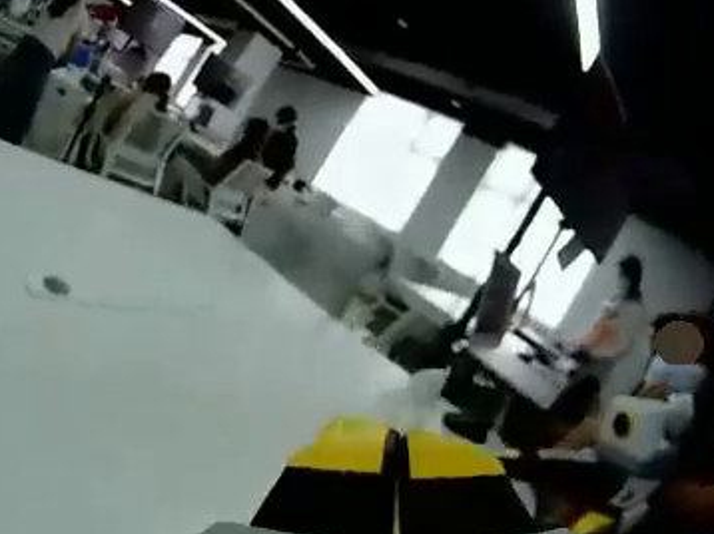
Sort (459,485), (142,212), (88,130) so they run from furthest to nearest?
(88,130) → (142,212) → (459,485)

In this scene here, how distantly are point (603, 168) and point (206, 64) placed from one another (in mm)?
3270

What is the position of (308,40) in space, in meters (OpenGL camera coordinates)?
(-0.779, 3.267, -5.514)

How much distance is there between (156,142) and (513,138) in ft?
13.334

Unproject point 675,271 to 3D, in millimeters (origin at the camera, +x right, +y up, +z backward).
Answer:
(3375, -129, -3593)

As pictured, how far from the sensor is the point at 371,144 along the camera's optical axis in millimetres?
5593

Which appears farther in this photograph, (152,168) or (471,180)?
(471,180)

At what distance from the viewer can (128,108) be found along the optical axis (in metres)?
2.390

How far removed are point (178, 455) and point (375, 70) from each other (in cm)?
571.9

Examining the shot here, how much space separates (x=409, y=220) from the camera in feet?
17.139

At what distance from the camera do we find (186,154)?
131.26 inches

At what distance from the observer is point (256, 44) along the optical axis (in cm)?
570.9

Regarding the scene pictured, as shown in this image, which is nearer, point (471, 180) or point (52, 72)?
point (52, 72)

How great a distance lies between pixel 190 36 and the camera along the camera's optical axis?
5625 millimetres

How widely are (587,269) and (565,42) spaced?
2446 millimetres

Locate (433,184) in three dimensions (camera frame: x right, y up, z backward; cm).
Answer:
(95.8, 103.1, -516.9)

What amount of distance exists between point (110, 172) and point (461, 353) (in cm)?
253.2

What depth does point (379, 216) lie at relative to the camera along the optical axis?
5.398 m

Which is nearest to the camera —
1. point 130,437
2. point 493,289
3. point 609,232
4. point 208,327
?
point 130,437

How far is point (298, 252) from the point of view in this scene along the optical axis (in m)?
1.265

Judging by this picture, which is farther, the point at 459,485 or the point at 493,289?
the point at 493,289

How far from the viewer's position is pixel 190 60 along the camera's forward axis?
5613mm

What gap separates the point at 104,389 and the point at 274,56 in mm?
6613
